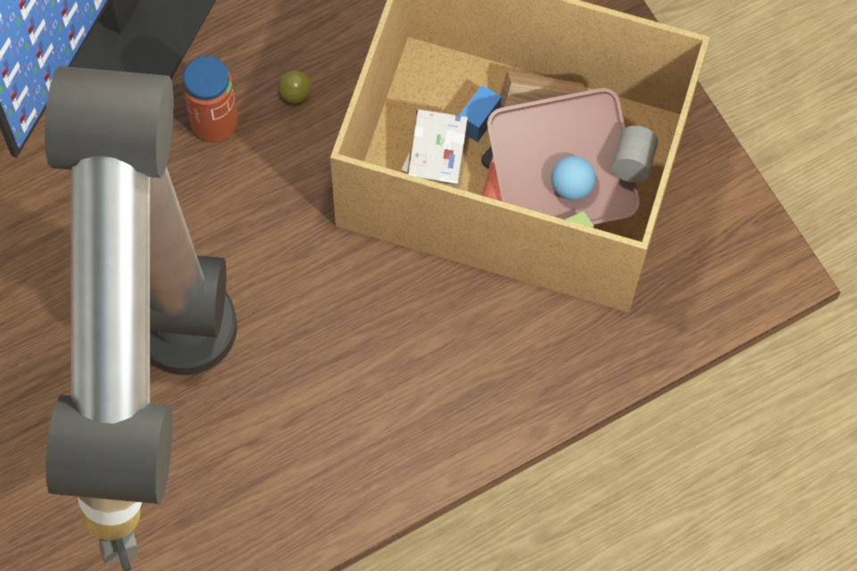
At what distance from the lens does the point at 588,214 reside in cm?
281.3

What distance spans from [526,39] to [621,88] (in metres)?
0.15

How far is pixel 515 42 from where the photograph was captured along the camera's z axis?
9.511 feet

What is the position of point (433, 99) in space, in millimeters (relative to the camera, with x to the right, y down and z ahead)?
(7, -250, 2947)

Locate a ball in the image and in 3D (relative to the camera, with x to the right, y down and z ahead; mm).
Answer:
(295, 86), at (-177, -263, 2910)

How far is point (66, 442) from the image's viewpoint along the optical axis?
2113 mm

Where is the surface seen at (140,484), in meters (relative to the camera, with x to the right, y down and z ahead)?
(-0.278, 0.192, 2.119)

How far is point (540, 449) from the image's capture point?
9.113ft

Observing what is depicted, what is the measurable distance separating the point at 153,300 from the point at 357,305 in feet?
1.07

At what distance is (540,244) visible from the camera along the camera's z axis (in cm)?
272.5

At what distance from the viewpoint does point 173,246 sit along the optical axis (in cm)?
243.2

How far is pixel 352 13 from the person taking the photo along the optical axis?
117.94 inches

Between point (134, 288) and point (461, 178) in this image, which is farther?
point (461, 178)

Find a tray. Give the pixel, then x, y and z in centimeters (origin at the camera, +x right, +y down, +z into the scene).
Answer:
(553, 139), at (16.1, -18.8, 282.1)

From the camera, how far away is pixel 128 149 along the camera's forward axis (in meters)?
2.09

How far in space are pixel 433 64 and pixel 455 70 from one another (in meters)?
0.03

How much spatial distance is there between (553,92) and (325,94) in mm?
311

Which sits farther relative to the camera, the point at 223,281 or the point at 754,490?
the point at 754,490
